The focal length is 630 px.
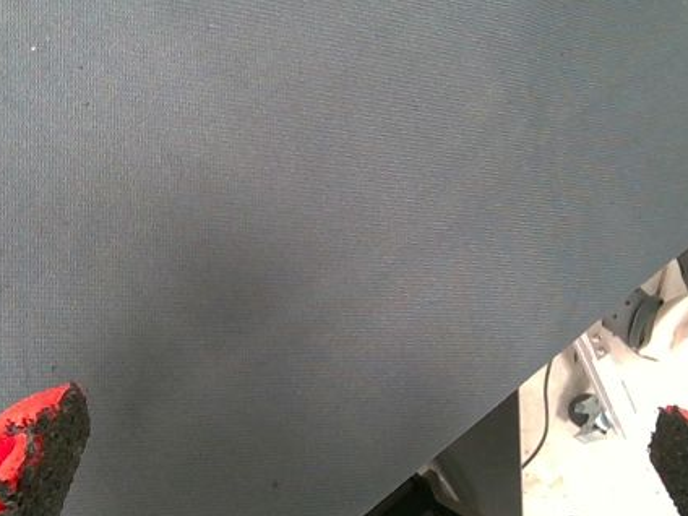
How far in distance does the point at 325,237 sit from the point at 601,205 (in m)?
0.103

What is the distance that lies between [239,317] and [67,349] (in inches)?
1.78

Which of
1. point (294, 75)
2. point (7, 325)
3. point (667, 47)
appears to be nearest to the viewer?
point (7, 325)

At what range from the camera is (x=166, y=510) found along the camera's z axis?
0.560 ft

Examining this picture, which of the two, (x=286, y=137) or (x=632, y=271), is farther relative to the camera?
(x=632, y=271)

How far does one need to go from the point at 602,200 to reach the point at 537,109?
4.1 centimetres

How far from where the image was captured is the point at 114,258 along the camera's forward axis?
160mm

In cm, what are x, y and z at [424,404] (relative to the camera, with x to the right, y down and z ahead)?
(2.5, 4.7, 20.1)

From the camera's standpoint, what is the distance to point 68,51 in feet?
0.497

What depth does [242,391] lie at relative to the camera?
0.176 m

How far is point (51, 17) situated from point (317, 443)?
13.5cm

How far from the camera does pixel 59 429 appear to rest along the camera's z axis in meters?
0.086

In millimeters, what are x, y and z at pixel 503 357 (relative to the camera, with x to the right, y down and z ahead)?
(53, 33, 211)

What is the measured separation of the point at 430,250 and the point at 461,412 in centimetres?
5.5

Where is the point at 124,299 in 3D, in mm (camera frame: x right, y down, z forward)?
(-57, 11, 161)

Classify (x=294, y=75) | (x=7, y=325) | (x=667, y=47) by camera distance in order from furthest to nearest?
1. (x=667, y=47)
2. (x=294, y=75)
3. (x=7, y=325)

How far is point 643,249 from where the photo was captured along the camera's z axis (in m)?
0.231

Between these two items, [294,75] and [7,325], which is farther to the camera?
[294,75]

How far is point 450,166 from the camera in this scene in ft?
0.646

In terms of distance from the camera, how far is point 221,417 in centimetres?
17.4

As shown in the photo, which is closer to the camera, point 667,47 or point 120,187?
point 120,187

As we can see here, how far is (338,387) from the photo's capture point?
0.188 meters

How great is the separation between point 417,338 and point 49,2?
0.137 metres
